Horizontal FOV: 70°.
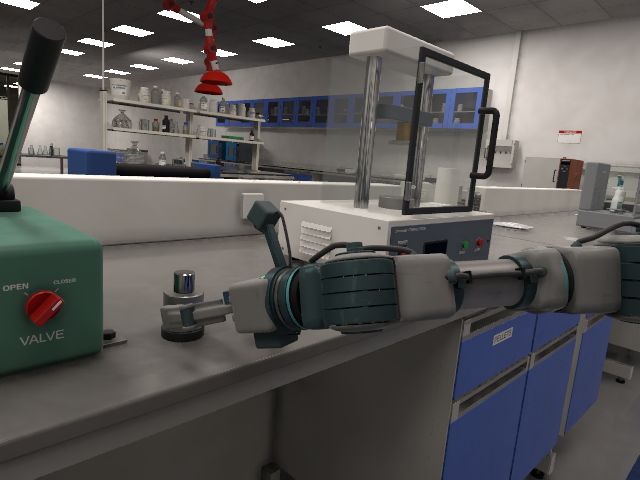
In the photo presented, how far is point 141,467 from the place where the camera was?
1057mm

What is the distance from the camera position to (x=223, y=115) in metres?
5.498

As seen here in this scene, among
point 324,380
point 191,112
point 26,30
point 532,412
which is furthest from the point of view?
point 26,30

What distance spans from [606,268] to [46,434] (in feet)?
1.735

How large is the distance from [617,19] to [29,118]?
7087 mm

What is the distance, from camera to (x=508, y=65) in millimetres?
6696

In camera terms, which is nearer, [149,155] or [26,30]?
[26,30]

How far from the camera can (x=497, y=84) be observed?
682.9 cm

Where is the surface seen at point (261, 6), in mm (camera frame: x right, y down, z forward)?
(-811, -3235, 6368)

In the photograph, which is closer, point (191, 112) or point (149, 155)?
point (191, 112)

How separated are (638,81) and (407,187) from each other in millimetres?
6298

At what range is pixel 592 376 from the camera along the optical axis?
5.732 ft

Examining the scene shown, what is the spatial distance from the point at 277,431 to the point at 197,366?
939 millimetres

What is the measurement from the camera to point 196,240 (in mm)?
1163

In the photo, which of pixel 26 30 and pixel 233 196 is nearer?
pixel 233 196

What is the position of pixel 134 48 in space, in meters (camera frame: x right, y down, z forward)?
(-3.974, -4.102, 9.845)

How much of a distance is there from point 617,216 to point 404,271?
2.086 m

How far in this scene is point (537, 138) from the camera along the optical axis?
6480 millimetres

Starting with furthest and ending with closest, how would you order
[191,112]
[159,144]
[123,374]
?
1. [159,144]
2. [191,112]
3. [123,374]

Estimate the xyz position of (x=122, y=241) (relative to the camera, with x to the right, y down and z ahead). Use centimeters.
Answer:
(-44.6, 0.3, 103.8)

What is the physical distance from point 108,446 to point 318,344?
0.256 meters

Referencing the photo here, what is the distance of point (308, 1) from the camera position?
601.3 cm

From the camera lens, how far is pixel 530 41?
6.457 metres
